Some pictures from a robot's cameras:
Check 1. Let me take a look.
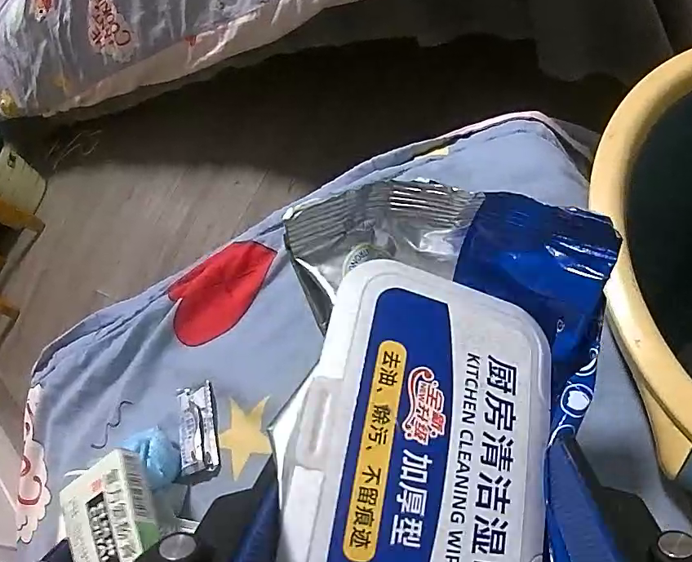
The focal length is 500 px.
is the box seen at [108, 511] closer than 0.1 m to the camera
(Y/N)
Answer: N.
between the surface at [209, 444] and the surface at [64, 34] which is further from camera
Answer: The surface at [64, 34].
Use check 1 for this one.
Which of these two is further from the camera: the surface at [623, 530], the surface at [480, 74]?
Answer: The surface at [480, 74].
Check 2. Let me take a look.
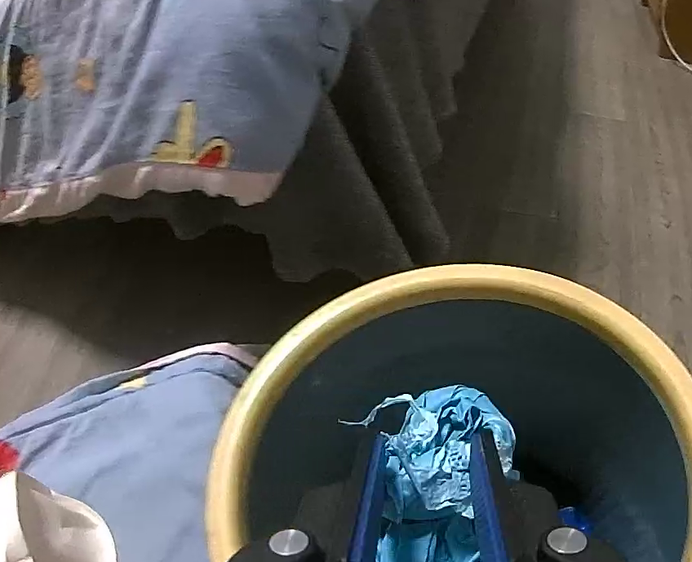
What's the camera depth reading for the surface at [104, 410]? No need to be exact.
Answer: Approx. 0.31 m.
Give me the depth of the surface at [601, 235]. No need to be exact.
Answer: Approx. 0.63 m.
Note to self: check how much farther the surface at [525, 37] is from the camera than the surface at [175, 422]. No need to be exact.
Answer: Approx. 0.80 m.
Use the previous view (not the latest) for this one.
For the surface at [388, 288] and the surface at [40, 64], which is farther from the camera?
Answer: The surface at [40, 64].
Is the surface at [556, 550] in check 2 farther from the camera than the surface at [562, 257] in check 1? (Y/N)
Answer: N.
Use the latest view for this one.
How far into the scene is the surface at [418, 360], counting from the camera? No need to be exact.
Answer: Approx. 0.32 m.
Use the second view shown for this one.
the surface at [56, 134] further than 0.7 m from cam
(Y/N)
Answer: N.
